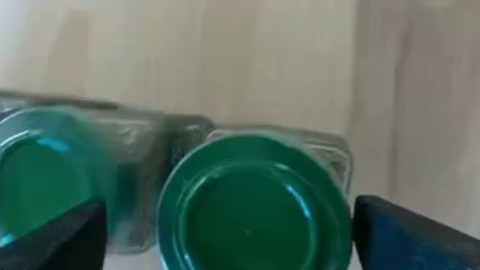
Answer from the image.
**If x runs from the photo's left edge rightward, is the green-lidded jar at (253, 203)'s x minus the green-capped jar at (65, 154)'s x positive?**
yes

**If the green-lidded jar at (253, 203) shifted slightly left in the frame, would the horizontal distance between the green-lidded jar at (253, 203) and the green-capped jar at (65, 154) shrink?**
yes

